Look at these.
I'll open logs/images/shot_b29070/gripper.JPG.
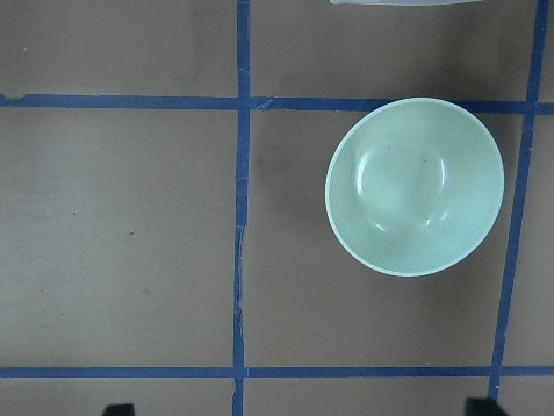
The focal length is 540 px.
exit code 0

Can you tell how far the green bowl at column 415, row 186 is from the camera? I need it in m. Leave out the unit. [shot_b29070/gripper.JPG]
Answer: 0.457
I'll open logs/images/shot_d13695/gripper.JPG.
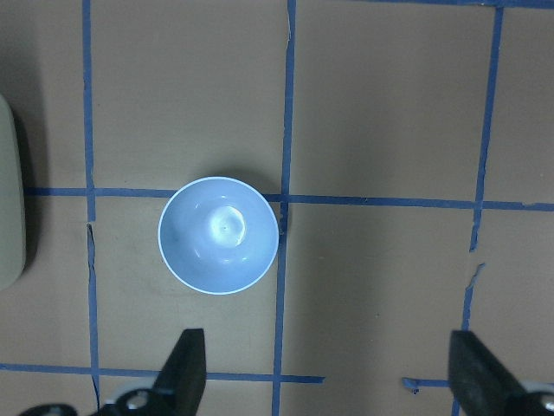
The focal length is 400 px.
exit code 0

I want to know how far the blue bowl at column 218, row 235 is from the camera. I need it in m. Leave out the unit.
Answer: 0.496
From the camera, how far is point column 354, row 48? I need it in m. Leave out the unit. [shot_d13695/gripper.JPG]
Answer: 0.474
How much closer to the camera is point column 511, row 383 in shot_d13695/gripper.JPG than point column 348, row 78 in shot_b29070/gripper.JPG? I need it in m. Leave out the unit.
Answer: 0.331
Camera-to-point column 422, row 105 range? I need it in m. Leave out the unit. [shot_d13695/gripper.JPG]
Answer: 0.483
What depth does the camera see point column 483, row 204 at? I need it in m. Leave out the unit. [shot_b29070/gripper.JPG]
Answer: 0.423
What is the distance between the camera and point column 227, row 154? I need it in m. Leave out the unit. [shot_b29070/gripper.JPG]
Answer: 0.448
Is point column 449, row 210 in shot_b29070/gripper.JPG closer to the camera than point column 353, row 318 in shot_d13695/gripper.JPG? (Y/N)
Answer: Y
